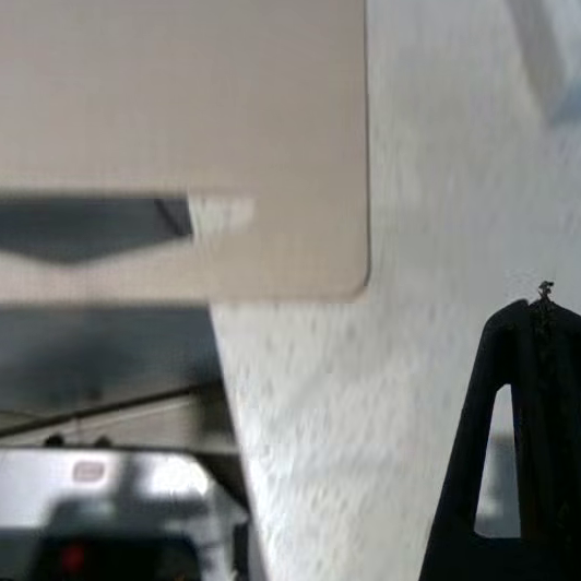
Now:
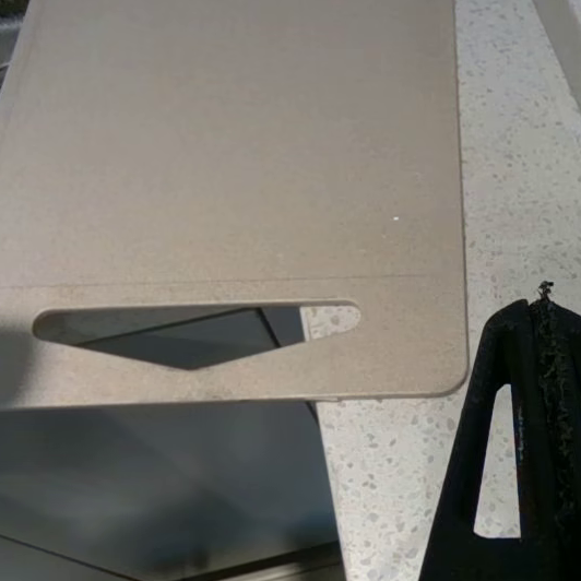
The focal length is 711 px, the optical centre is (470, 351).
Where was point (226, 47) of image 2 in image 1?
out of view
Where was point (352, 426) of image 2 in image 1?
[247, 330]
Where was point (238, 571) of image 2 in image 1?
[133, 404]
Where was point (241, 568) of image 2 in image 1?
[137, 401]
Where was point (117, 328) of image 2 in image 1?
out of view
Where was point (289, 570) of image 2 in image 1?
[187, 402]
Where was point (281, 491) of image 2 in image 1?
[175, 340]
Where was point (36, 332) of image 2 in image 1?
out of view
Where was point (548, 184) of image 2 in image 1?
[461, 64]
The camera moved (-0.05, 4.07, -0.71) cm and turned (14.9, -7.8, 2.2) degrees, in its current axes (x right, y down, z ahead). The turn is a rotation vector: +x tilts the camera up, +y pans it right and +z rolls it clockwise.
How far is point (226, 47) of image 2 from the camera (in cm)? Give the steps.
Match in image 1: out of view, so can't triangulate
Depth ≈ 40.9 cm
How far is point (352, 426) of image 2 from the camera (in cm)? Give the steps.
Match in image 1: (247, 330)
Lens distortion: small
With the camera's turn undone = (247, 330) rotated by (-14.9, 7.8, -2.2) degrees = (348, 523)
Parallax in y = 523 - 426 = 97 px
Pixels from centre = 523 - 351 = 172 px
Depth = (focal length × move down - pixels from centre × move ahead) / parallax = (711 × 4.07 - 172 × (-0.71)) / 97 = (2893.77 - (-122.12)) / 97 = 3015.89 / 97 = 31.1 cm
